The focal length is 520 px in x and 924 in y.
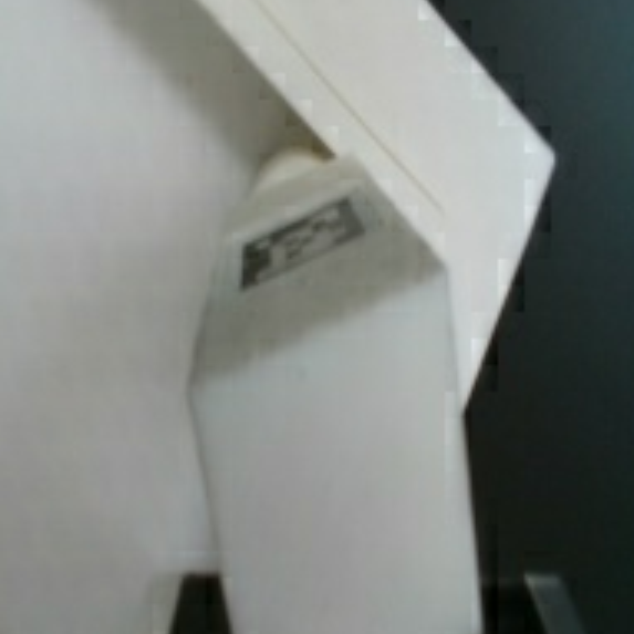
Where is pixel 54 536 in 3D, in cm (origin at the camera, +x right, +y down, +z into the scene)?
(-7.9, 3.7, 15.7)

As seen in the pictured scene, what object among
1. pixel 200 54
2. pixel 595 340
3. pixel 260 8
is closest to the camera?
pixel 260 8

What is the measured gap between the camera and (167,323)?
0.498 ft

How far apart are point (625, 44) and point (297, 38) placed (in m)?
0.102

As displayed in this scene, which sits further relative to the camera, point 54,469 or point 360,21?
point 54,469

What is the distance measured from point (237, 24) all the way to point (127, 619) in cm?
10.8

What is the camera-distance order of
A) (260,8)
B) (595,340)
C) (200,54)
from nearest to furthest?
(260,8) < (200,54) < (595,340)

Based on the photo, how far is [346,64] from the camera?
0.121m

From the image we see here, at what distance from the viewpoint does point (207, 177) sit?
14.7 cm

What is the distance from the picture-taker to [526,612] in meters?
0.079

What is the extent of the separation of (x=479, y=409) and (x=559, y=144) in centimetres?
5.1

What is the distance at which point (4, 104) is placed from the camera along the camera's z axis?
0.459 ft

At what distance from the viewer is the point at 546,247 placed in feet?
0.528

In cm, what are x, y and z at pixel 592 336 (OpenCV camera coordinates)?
(8.7, 0.4, 16.6)

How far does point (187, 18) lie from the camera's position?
141 mm

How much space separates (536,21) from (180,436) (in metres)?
0.124

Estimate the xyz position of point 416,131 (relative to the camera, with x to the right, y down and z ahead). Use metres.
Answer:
(0.023, -0.025, 0.124)

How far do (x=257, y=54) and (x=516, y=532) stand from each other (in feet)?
0.397

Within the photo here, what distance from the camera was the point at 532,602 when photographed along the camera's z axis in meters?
0.078

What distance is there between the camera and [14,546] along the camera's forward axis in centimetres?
15.7

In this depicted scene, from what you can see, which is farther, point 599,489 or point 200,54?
point 599,489

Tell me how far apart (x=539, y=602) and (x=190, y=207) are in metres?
0.106
